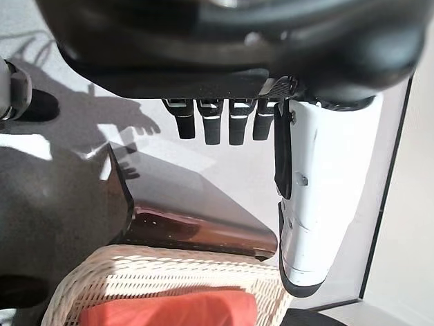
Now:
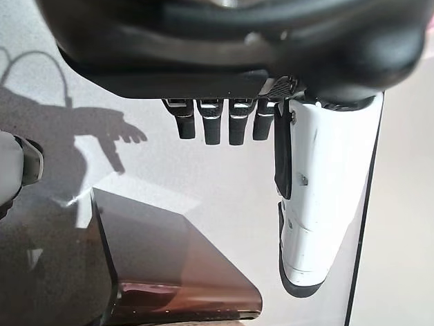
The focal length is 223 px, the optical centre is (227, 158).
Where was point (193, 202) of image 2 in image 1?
[208, 161]
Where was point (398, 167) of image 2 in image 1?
[427, 133]
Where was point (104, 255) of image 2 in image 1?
[120, 187]
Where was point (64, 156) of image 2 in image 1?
[80, 108]
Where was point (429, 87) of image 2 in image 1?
out of view
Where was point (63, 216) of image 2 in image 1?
[84, 167]
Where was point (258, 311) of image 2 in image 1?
[273, 252]
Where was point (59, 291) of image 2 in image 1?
[84, 237]
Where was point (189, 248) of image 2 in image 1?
[204, 194]
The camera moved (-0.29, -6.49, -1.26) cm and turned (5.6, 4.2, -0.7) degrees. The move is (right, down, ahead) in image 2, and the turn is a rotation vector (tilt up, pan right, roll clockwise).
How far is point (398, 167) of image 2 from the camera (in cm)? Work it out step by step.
Match in image 1: (427, 133)
Lens distortion: small
Without the rotation = (427, 133) rotated by (-5.6, -4.2, 0.7) degrees = (398, 158)
Parallax in y = 158 - 167 = -9 px, too small to triangulate
Depth ≈ 153.1 cm
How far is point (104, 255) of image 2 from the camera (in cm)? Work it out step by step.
Match in image 1: (120, 187)
Lens distortion: small
Without the rotation = (120, 187) rotated by (-5.6, -4.2, 0.7) degrees = (96, 210)
Parallax in y = 210 - 255 = -45 px
Pixels from centre = 210 - 158 = 52 px
Depth = (focal length × move down - pixels from centre × move ahead) / parallax = (223 × (-6.49) - 52 × (-1.26)) / (-45) = (-1447.27 - (-65.52)) / (-45) = -1381.75 / (-45) = 30.7 cm
